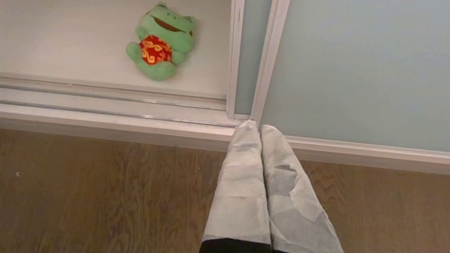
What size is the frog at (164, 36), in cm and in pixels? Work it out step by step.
Actual size: about 16.2 cm
Opposite edges: (145, 75), (177, 12)
Apparent size = sqrt((177 - 145)^2 + (75 - 12)^2) = 71 px
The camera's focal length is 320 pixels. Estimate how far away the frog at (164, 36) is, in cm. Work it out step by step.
Depth = focal length * actual size / apparent size = 320 * 16.2 / 71 = 73.0 cm
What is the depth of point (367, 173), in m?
0.756
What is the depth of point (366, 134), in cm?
65.1
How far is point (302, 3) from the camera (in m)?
0.395
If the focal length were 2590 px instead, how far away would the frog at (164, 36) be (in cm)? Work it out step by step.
Depth = focal length * actual size / apparent size = 2590 * 16.2 / 71 = 591.0 cm
